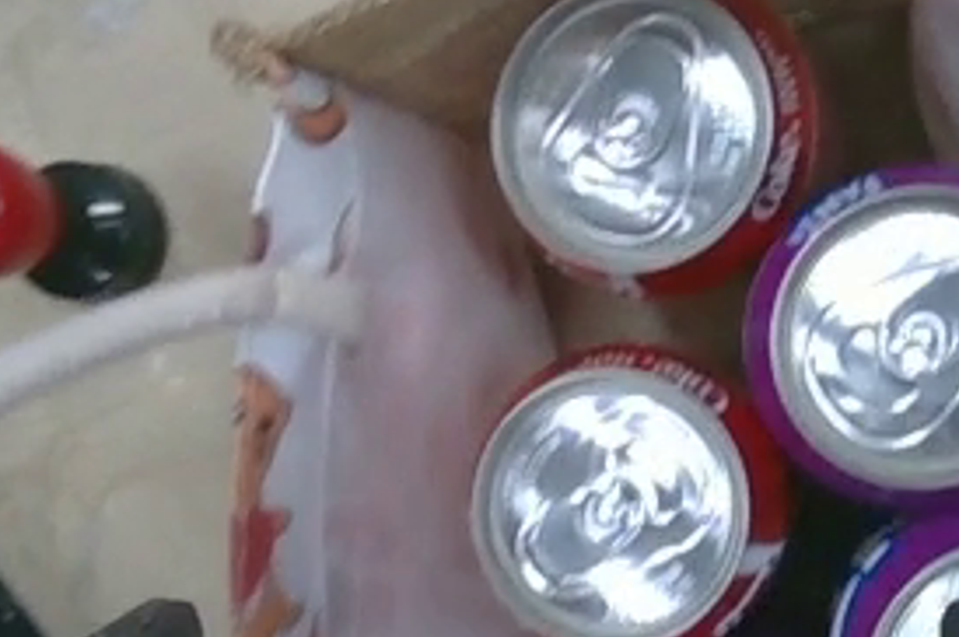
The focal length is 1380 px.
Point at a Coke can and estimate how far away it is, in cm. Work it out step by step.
Location: (663, 113)
Endpoints: (539, 248), (776, 10)
Span in the image = sqrt((776 - 539)**2 + (248 - 10)**2) = 336 px
Real span ~ 6.2 cm
Distance from the camera = focal length * real span / span in the image = 1380 * 6.2 / 336 = 25.5 cm
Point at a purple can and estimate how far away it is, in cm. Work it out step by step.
Location: (918, 316)
Endpoints: (917, 169), (917, 502)
Span in the image = 502 - 169 = 333 px
Real span ~ 6.0 cm
Distance from the camera = focal length * real span / span in the image = 1380 * 6.0 / 333 = 24.9 cm
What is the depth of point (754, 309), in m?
0.260
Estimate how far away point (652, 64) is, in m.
0.253
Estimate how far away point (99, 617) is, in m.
0.414
